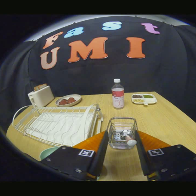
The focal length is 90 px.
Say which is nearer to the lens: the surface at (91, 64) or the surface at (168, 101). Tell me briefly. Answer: The nearer one is the surface at (168, 101).
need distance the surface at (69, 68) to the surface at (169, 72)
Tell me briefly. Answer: My estimate is 0.828 m.
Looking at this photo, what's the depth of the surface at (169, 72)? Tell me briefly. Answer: It's about 0.536 m away.
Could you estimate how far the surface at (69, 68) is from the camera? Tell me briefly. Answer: The surface at (69, 68) sits about 0.664 m away.
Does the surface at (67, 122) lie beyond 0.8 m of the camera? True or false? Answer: false
